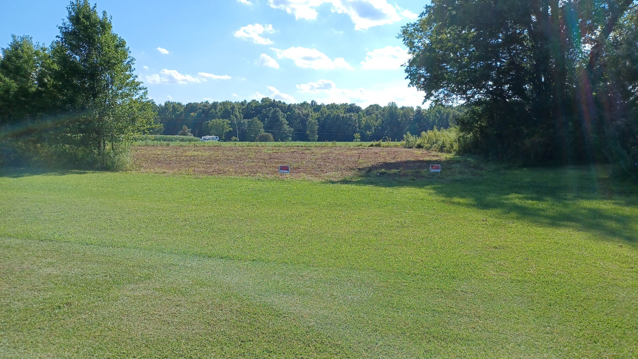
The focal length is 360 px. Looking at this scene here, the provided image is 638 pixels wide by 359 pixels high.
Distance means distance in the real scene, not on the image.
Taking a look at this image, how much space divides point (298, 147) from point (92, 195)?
38503mm

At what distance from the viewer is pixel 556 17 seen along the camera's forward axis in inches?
719

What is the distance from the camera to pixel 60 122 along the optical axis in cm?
1950

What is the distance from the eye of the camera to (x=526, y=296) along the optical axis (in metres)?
4.40

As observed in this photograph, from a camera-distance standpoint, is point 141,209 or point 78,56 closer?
point 141,209

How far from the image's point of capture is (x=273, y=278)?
494 centimetres

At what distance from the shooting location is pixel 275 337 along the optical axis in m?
3.61

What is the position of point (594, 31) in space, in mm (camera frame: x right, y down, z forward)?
(13815, -7435, 18016)

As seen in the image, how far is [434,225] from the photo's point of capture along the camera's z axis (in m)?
7.72

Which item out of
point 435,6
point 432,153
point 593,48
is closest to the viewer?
point 593,48

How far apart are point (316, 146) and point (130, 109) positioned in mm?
33468

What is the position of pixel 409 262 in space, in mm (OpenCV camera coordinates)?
(1399, 1279, 5531)

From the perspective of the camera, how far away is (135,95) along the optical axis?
2005cm

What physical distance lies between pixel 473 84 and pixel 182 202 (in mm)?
18843

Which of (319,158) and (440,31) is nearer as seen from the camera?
(440,31)

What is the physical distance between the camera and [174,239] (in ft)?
21.9

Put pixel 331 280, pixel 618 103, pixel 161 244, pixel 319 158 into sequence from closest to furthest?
pixel 331 280 < pixel 161 244 < pixel 618 103 < pixel 319 158

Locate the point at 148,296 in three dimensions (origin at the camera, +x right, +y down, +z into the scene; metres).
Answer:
(-2.10, 1.43, 4.41)

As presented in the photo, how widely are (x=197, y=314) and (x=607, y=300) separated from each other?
480cm

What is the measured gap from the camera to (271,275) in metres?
5.06

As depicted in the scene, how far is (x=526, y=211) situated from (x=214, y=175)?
41.7 ft

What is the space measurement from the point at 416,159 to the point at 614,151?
14.4 metres

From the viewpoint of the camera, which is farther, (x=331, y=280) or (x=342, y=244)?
(x=342, y=244)
